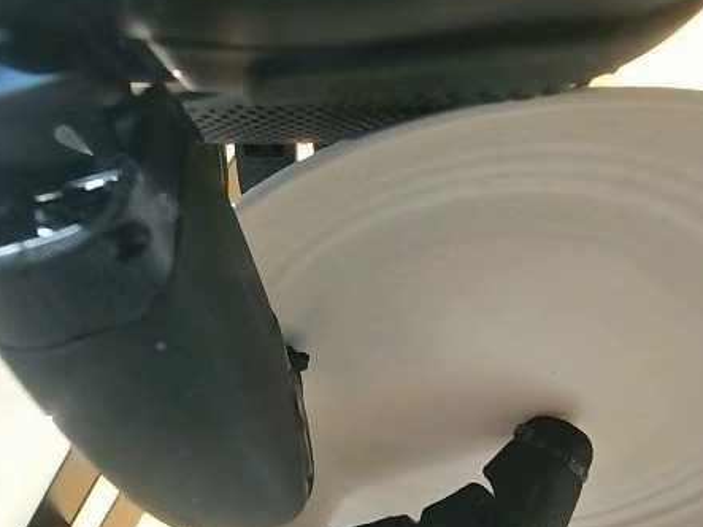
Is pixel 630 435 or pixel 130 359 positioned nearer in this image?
pixel 130 359

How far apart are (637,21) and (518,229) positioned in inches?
2.39

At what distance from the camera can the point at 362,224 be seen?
111mm

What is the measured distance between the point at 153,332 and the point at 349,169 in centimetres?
5.6

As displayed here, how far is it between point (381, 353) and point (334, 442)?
34mm

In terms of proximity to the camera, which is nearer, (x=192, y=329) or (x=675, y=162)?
(x=192, y=329)

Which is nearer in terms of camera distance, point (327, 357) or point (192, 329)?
point (192, 329)

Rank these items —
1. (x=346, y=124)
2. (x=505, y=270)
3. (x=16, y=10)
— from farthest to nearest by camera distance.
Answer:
(x=505, y=270)
(x=346, y=124)
(x=16, y=10)

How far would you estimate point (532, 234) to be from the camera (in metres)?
0.120

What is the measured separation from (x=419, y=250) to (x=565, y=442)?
7.4cm

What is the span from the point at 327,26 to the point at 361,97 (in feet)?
0.062

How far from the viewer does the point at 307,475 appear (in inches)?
3.50

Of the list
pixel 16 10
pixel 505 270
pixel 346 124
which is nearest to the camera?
pixel 16 10

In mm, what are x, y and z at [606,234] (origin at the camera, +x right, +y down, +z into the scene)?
(57, -6, 119)

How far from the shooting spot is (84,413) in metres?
0.061

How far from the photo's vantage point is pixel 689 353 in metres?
0.145

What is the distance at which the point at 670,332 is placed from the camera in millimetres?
142

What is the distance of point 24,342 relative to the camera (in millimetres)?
55

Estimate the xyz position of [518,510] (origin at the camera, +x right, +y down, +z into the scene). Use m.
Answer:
(0.044, 0.066, 0.129)

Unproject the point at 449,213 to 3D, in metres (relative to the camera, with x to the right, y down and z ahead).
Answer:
(0.021, -0.011, 0.114)

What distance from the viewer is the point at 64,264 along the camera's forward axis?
0.049 metres

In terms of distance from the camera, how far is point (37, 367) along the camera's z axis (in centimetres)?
5.7

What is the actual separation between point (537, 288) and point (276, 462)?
3.37 inches
